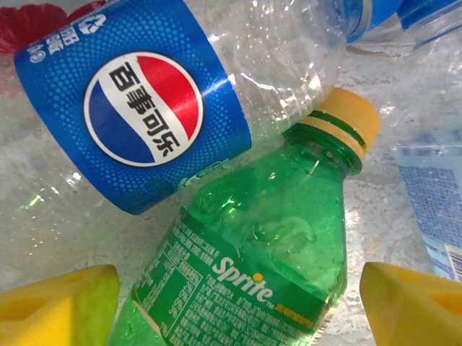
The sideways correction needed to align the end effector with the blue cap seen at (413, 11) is 61 mm right.
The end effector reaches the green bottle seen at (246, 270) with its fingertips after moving 2 mm right, 17 mm up and 14 mm back.
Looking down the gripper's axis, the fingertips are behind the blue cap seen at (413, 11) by 45 mm.
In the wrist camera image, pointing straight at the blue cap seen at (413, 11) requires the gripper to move up.
